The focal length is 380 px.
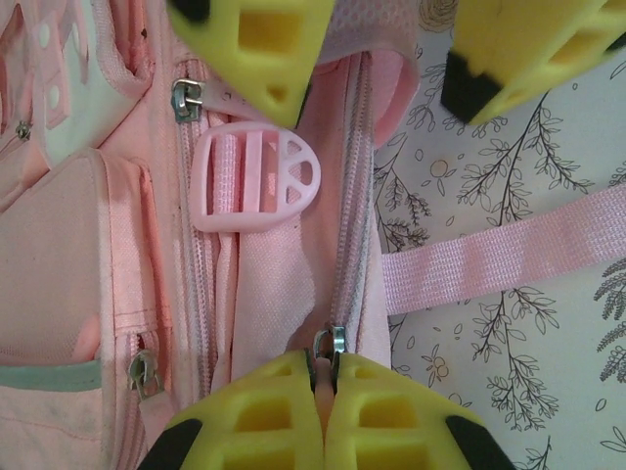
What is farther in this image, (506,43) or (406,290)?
(406,290)

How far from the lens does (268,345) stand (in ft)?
0.346

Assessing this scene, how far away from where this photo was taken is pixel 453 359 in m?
0.170

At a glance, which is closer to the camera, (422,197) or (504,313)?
(504,313)

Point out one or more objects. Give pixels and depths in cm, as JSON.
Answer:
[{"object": "pink webbing strap", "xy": [489, 259], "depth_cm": 15.8}, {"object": "pink plastic buckle", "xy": [256, 181], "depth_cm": 11.1}]

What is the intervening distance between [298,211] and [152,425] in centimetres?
8.7

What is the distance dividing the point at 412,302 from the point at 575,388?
6.9 cm

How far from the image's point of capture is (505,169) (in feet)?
0.564

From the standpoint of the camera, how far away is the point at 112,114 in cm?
16.0

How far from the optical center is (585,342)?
14.3cm

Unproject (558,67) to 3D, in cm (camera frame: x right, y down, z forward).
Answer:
(5.9, -4.1, 9.2)

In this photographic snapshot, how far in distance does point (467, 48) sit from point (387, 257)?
10.4 centimetres

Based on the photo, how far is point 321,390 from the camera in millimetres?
75

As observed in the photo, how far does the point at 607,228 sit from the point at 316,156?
0.114m

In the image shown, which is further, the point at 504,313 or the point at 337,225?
the point at 504,313

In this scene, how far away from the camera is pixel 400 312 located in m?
0.183

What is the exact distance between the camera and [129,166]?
14.5 cm

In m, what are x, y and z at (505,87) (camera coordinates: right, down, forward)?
(0.047, -0.037, 0.094)
